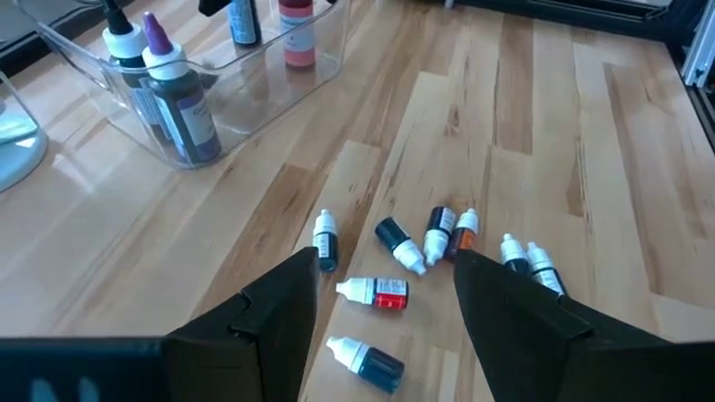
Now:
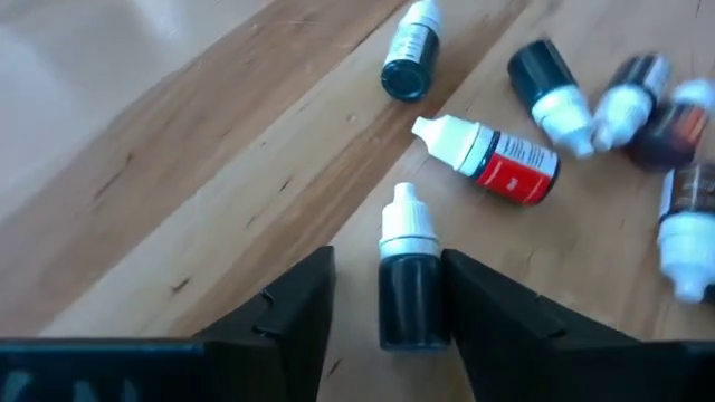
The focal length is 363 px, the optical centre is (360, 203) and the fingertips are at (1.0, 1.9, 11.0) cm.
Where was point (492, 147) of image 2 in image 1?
[375, 289]
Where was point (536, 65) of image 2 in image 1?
[387, 232]
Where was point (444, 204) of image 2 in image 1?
[362, 322]
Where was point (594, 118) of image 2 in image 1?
[423, 251]
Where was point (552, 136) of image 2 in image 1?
[406, 266]
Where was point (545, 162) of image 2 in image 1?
[401, 289]
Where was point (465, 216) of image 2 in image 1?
[374, 324]
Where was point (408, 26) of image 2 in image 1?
[317, 235]
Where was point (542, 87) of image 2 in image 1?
[393, 244]
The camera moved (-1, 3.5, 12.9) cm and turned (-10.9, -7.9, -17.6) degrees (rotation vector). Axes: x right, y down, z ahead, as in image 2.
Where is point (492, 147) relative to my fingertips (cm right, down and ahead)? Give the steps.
Match in image 1: (375, 289)
Lens distortion: small
Without the rotation = (375, 289) rotated by (10.9, 7.9, 17.6) degrees = (408, 228)
Shift in x = 408 − 492 = -84 px
Pixels from centre = 408 − 360 = 48 px
Depth = (focal length × move right − pixels from centre × move ahead) ÷ shift = (363 × (-1) − 48 × 12.9) ÷ (-84) = (-363 − 619.2) ÷ (-84) = -982.2 ÷ (-84) = 11.7 cm
Right of the camera = (x − centre x) × depth ÷ focal length = (492 − 360) × 11.7 ÷ 363 = 4.3 cm
Down from the camera = (y − centre y) × depth ÷ focal length = (147 − 203) × 11.7 ÷ 363 = -1.8 cm
From the fingertips = (right, down, depth) − fingertips = (4.3, -1.8, 11.7) − (1.0, 1.9, 11.0) = (3.3, -3.7, 0.7) cm
Between the fingers? no
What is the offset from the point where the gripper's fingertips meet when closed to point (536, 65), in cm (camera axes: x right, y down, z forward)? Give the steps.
Match in image 1: (387, 232)
Lens distortion: small
Without the rotation = (387, 232) rotated by (10.9, 7.9, 17.6) degrees = (438, 178)
Shift in y = 178 − 65 = 113 px
Pixels from centre = 178 − 203 = -25 px
Depth = (focal length × move down − pixels from centre × move ahead) ÷ shift = (363 × 3.5 − (-25) × 12.9) ÷ 113 = (1270.5 − (-322.5)) ÷ 113 = 1593 ÷ 113 = 14.1 cm
Right of the camera = (x − centre x) × depth ÷ focal length = (536 − 360) × 14.1 ÷ 363 = 6.8 cm
Down from the camera = (y − centre y) × depth ÷ focal length = (65 − 203) × 14.1 ÷ 363 = -5.4 cm
From the fingertips = (right, down, depth) − fingertips = (6.8, -5.4, 14.1) − (1.0, 1.9, 11.0) = (5.8, -7.3, 3.1) cm
Between the fingers? no
